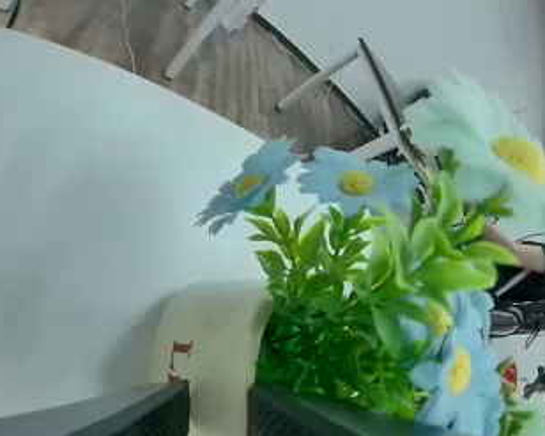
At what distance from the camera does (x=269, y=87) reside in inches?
79.03

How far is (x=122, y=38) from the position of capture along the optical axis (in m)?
1.145

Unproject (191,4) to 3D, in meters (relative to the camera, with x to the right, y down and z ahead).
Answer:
(-0.517, -1.608, 1.671)

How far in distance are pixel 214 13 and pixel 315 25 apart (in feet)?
6.217

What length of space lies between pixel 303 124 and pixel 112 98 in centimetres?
213.9

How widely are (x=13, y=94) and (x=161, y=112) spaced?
11.6 cm

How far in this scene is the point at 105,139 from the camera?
0.541 ft

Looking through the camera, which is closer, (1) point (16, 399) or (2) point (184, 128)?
(1) point (16, 399)

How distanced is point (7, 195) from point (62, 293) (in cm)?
6.9

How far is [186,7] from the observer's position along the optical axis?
5.421ft

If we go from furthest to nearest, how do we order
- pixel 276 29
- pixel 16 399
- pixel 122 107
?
pixel 276 29, pixel 122 107, pixel 16 399

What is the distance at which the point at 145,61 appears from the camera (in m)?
1.198

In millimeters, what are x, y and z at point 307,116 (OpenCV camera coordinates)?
(311, -871, 2284)

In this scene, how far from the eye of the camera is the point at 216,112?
4.759 ft

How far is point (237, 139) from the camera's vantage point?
0.881 feet

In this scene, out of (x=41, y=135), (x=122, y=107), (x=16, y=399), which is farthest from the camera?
(x=122, y=107)

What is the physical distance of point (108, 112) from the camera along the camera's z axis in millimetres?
171

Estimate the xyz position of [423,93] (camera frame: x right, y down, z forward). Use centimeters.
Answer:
(198.4, -160.8, 324.0)

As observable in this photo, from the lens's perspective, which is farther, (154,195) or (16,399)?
(154,195)

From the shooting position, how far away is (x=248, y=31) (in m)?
2.171

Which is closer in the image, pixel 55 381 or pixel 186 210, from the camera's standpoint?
pixel 55 381

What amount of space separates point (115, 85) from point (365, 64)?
1.657 meters

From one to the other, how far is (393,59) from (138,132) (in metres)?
3.527
